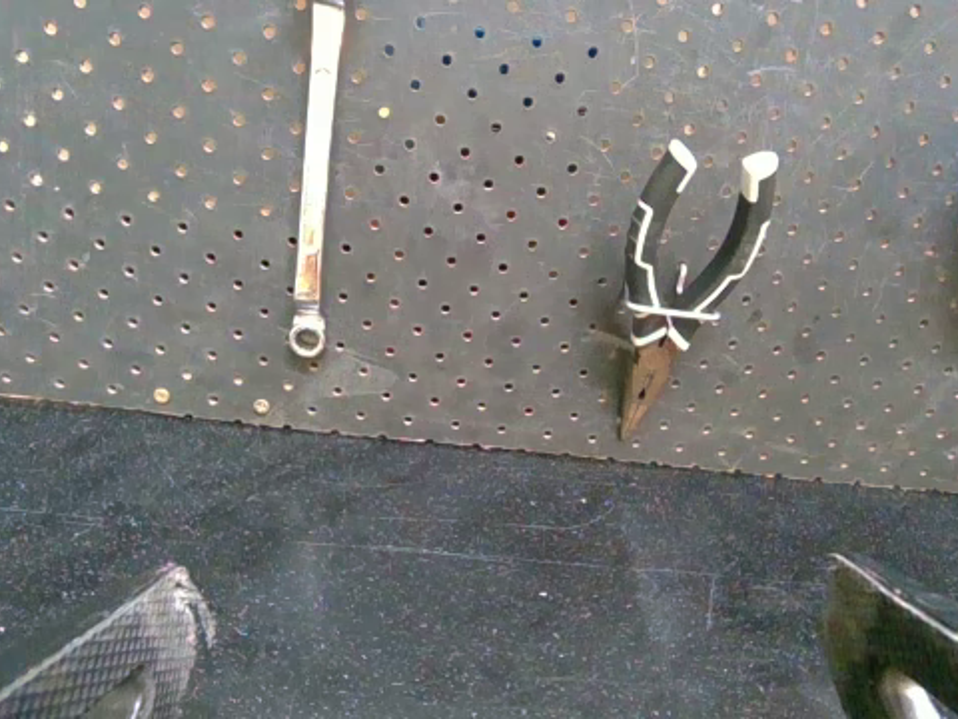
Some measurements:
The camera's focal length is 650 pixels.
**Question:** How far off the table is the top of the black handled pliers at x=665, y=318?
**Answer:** 18.9 cm

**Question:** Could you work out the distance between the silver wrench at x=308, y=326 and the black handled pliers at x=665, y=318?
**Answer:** 18.3 cm

